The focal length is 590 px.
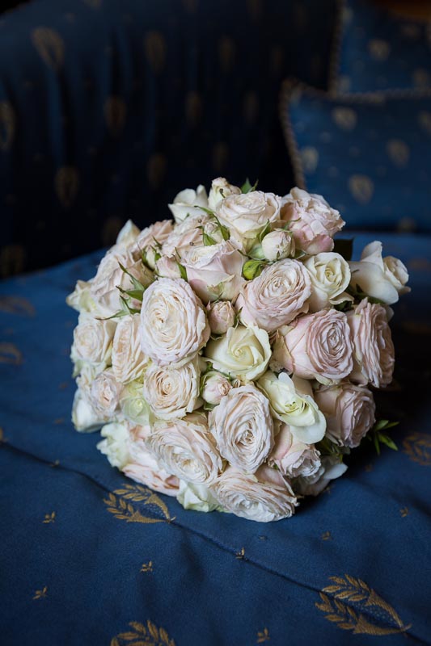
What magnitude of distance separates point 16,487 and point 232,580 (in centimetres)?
28

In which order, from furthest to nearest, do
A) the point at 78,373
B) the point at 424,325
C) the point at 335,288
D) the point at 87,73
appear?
the point at 87,73 → the point at 424,325 → the point at 78,373 → the point at 335,288

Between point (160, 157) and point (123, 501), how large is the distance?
1.20m

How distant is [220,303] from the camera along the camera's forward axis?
1.89 ft

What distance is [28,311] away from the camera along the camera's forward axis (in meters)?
1.16

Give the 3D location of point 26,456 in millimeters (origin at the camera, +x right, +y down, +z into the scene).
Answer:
(-242, 171, 752)

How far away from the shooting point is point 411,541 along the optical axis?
0.62 metres

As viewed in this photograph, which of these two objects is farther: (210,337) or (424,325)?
(424,325)

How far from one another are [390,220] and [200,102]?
65 cm

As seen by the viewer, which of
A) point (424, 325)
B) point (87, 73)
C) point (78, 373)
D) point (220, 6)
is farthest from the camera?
point (220, 6)

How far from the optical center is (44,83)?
4.42 ft

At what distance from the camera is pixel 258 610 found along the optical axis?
0.53 m

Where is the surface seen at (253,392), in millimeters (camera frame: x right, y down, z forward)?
(36, 65, 552)

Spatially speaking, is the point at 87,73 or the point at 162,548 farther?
the point at 87,73

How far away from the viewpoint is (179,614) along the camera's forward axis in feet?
1.73

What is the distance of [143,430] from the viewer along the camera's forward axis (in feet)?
2.12

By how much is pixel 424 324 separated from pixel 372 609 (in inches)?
27.6

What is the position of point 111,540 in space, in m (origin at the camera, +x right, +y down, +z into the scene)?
(-0.11, 0.23, 0.61)

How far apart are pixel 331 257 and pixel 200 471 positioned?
25 cm

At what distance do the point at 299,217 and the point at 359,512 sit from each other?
0.33m

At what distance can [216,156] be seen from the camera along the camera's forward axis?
72.0 inches

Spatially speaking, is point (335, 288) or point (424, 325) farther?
point (424, 325)

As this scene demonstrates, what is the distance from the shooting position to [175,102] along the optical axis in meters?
1.66
